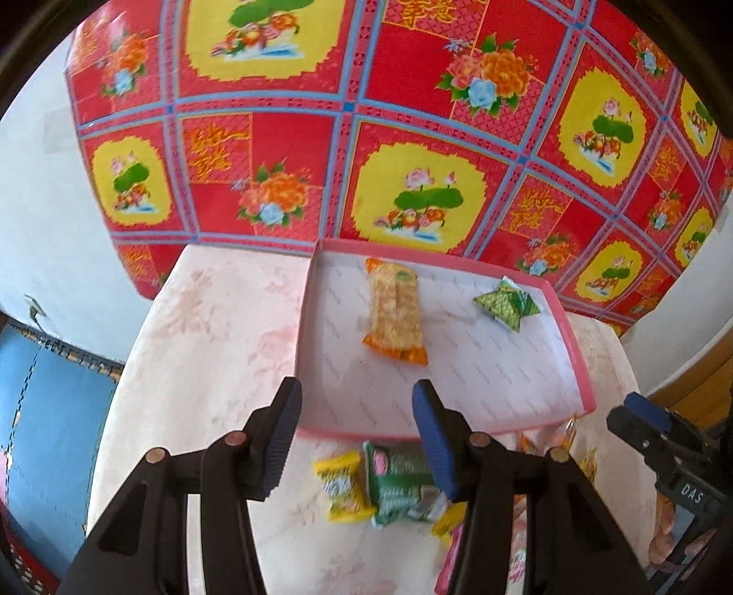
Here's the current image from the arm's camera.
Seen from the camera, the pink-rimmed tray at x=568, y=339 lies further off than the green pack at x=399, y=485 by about 10.8 centimetres.
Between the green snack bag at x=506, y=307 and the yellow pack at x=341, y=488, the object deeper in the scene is the green snack bag.
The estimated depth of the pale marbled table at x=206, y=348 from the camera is 20.0 centimetres.
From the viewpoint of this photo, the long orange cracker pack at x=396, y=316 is 22.7 centimetres away.
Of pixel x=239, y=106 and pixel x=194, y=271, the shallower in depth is pixel x=239, y=106.
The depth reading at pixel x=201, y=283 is 23.5 centimetres.
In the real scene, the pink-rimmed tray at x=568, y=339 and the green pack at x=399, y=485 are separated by 25.1 centimetres, point to point.
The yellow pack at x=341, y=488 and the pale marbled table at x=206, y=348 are 14.5 centimetres apart.
